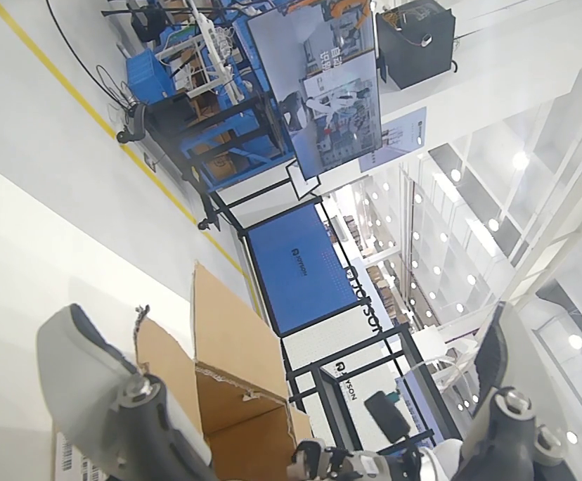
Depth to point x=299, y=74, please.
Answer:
~258.4 cm
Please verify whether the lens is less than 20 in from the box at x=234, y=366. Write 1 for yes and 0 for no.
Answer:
1
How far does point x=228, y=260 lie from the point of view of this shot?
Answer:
~352.3 cm
